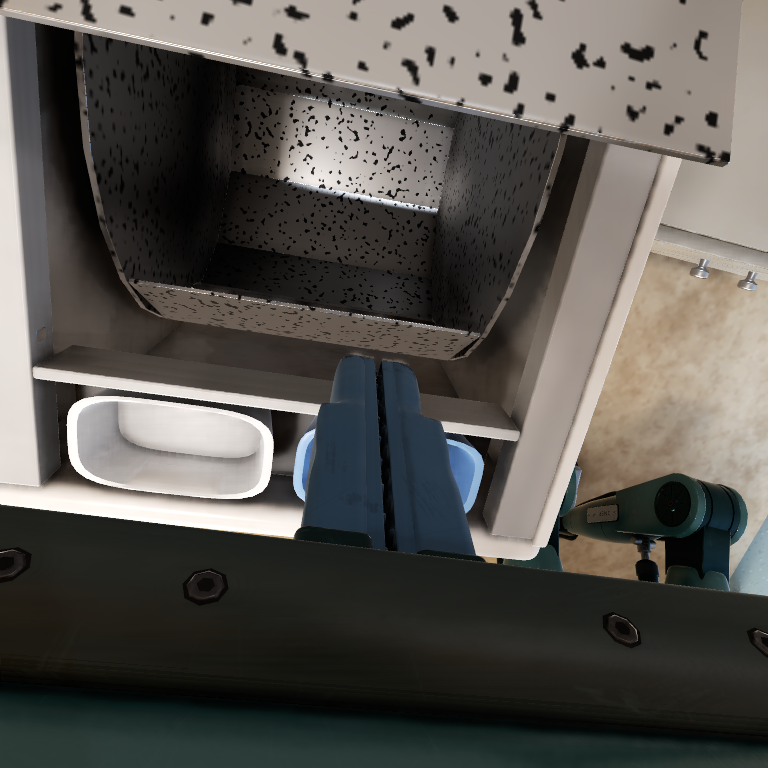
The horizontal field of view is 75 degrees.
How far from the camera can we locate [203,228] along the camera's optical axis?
2.012 ft

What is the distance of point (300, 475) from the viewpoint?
331mm

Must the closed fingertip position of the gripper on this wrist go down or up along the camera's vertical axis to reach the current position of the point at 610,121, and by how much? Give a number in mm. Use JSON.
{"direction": "up", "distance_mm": 90}

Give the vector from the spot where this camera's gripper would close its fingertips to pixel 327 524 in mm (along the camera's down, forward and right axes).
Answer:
(23, -68, -6)

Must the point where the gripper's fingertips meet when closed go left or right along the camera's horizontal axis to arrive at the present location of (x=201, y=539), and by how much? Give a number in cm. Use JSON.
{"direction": "left", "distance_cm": 1.9}

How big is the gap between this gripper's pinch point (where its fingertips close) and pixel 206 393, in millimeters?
184

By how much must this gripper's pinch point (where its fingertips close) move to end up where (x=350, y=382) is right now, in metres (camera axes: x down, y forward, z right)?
(-0.002, -0.022, -0.005)

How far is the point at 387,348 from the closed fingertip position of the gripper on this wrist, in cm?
37.9

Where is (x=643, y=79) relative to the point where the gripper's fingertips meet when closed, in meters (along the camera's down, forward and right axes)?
(-0.105, 0.019, 0.093)

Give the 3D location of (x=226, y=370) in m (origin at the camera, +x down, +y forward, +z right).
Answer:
(-0.009, 0.338, -0.106)

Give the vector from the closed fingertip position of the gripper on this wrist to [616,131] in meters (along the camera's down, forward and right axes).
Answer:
(-0.086, 0.017, 0.082)

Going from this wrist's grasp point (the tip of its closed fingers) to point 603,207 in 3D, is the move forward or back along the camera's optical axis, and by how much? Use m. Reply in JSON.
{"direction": "forward", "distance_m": 0.127}

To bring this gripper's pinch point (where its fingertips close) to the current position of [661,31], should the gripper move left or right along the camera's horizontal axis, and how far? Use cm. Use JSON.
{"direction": "right", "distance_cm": 10.0}

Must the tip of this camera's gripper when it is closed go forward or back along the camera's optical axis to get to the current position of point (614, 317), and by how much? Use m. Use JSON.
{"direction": "forward", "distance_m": 0.150}

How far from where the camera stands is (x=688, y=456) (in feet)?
4.169

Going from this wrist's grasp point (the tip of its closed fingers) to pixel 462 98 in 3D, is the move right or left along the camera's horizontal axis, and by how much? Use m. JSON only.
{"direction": "right", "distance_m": 0.029}

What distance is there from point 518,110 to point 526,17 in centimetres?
3.3

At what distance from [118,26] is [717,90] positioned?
197mm

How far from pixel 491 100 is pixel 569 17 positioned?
0.042 metres

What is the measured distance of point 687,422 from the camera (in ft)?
4.051
